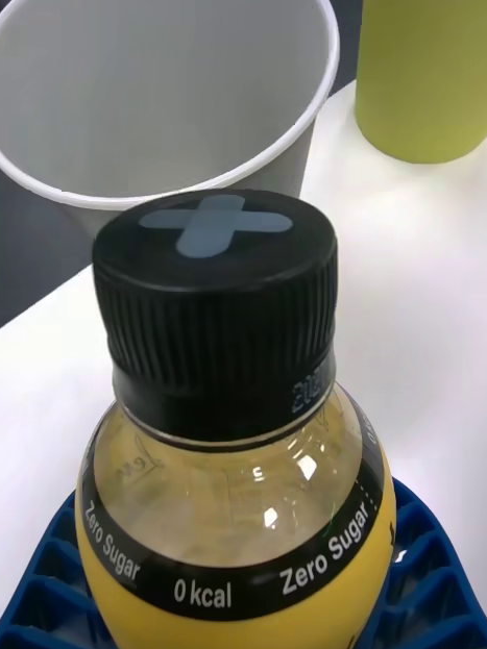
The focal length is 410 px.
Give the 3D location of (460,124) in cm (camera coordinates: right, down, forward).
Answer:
(21.0, -19.4, 39.4)

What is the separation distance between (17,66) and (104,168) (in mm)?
97

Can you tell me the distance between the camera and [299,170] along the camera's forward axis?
24.5 cm

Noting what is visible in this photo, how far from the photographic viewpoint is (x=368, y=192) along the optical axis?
44.4 cm

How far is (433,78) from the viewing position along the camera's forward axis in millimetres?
352

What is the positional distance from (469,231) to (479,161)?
9.1cm

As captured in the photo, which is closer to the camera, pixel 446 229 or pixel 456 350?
pixel 456 350

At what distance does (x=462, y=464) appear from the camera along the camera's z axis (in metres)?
0.35

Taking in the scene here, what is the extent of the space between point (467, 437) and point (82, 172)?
38.9 cm

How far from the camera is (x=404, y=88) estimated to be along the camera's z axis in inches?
14.83

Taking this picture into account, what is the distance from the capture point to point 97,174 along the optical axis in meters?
0.34

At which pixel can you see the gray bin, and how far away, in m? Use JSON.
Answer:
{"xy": [171, 90], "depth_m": 0.345}

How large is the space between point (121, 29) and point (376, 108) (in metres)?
0.26

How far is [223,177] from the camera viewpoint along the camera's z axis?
190mm

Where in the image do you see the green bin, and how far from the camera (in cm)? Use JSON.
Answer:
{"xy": [427, 76], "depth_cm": 35.3}

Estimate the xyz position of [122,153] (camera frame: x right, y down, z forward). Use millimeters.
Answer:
(-105, -149, 356)

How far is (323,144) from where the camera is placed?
0.47 m

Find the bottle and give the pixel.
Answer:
[229, 451]

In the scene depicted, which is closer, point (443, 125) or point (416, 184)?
point (443, 125)

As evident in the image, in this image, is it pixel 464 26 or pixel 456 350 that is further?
pixel 456 350
